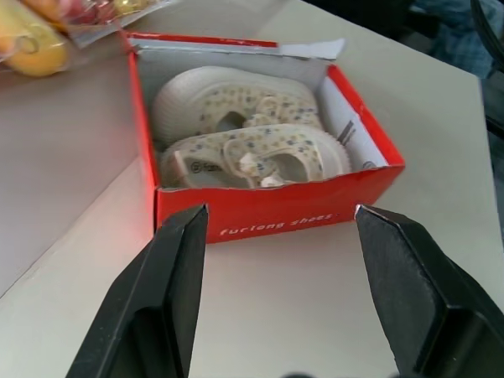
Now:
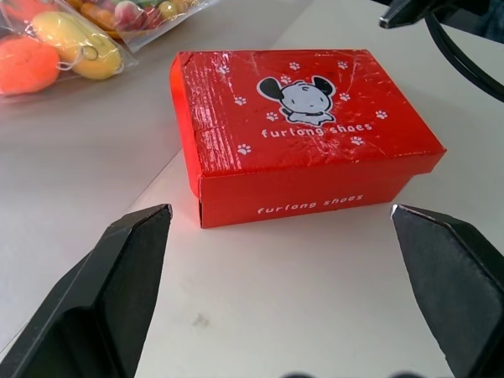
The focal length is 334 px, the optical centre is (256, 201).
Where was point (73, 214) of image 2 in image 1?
[0, 233]
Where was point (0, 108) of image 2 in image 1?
out of view
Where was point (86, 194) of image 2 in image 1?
[19, 209]
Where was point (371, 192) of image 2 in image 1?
[339, 210]
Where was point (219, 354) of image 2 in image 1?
out of view
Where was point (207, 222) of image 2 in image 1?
hidden
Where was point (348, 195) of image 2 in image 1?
[316, 213]
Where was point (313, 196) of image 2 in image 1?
[281, 216]
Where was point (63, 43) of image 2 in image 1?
out of view
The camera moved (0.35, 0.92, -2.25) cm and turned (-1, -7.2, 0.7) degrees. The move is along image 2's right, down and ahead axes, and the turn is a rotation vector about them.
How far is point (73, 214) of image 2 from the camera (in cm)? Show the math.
Match in image 1: (0, 233)
Lens distortion: too large to triangulate
Depth by eye ≈ 26.6 cm
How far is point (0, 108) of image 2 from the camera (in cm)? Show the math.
Match in image 1: out of view, so can't triangulate
Depth by eye ≈ 31.7 cm
